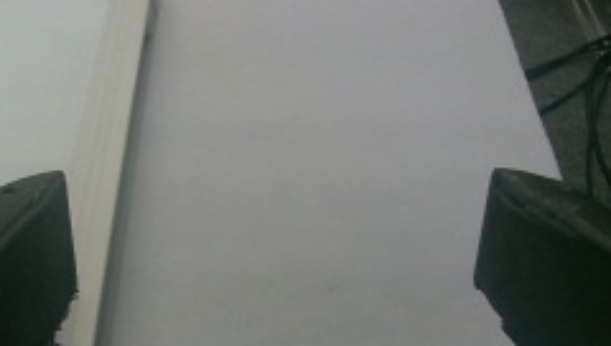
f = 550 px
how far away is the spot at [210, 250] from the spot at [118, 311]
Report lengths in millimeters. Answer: about 33 millimeters
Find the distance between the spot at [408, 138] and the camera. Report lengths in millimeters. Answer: about 201 millimeters
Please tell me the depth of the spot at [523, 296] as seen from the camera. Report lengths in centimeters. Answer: about 9.4 centimeters
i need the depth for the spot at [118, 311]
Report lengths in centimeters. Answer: about 15.5 centimeters
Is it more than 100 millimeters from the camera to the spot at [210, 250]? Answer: yes
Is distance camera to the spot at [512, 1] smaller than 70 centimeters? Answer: no
